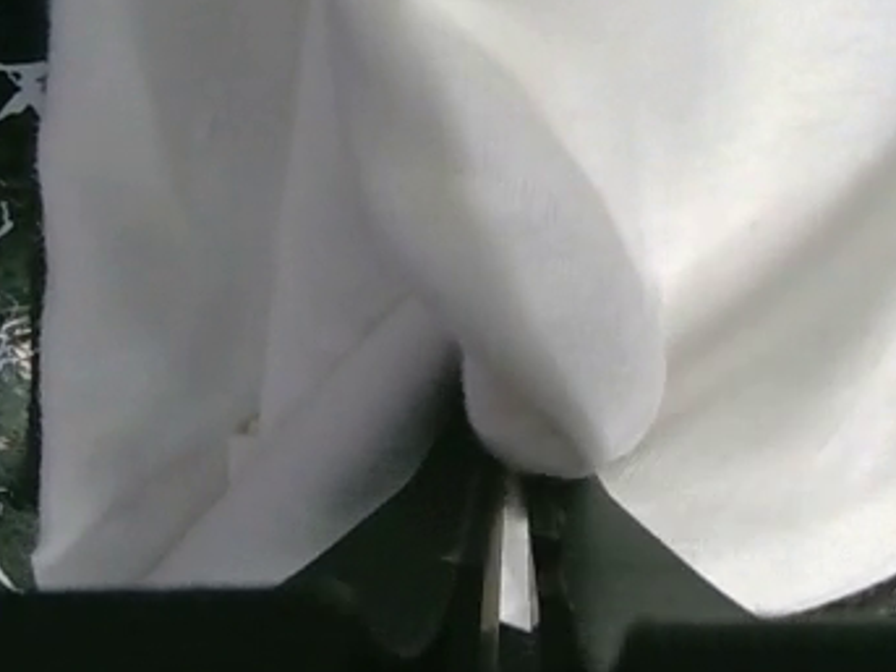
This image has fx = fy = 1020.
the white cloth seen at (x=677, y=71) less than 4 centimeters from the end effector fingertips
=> No.
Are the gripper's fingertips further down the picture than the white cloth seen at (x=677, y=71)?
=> Yes.
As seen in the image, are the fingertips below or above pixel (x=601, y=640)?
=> Above.
